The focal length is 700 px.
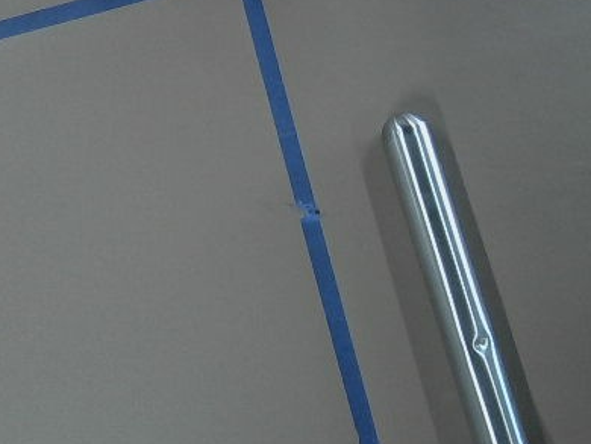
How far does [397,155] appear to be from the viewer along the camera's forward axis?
0.357m

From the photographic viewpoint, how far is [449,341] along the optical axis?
1.172ft

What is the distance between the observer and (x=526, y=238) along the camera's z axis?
0.372 metres

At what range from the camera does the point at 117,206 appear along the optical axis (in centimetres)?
36.6

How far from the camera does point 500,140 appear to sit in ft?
1.217

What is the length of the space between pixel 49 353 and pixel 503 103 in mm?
271

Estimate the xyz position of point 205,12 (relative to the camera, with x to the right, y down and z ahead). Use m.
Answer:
(-0.048, -0.111, 0.366)

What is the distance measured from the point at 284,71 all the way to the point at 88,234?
0.134 m

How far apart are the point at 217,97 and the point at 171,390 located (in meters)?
0.155

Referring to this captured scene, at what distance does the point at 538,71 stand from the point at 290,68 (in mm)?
129

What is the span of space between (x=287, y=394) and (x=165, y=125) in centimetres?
15.4

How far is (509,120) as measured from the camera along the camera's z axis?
371mm

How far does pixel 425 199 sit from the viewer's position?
13.98 inches

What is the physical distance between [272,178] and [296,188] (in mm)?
14

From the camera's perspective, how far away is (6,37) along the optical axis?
36.4 cm

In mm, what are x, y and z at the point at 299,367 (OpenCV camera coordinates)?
(2, 75, 369)

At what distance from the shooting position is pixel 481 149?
1.217 ft

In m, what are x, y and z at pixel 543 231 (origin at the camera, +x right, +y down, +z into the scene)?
(0.127, 0.004, 0.372)
